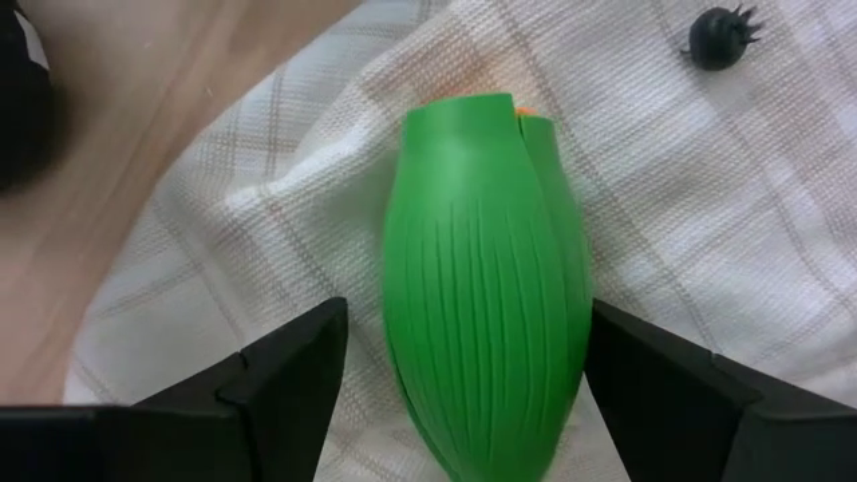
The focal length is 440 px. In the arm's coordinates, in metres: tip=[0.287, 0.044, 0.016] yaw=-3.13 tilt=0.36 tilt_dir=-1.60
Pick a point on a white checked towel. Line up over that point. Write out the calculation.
White checked towel: at (710, 155)
Spot straight below the gripper: (471, 320)
Offset right in the picture: about 0.066 m
Offset up in the picture: about 0.043 m
Picture right, in the arm's axes = (cos(yaw), sin(yaw)) = (cos(-3.13), sin(-3.13)) = (-1.000, -0.012)
Picture up, in the arm's axes = (-sin(yaw), cos(yaw)) = (0.012, -1.000)
Move = offset right * picture right + offset up * picture up = 0.066 * (-1.000, -0.012) + 0.043 * (0.012, -1.000) = (-0.065, -0.044) m
Target = tip + move = (0.287, 0.044) + (-0.065, -0.044) = (0.222, 0.000) m
Length of the move = sqrt((-0.065)^2 + (-0.044)^2) = 0.078 m
Already lined up (within 0.02 m)? 0.078 >= 0.02, so no
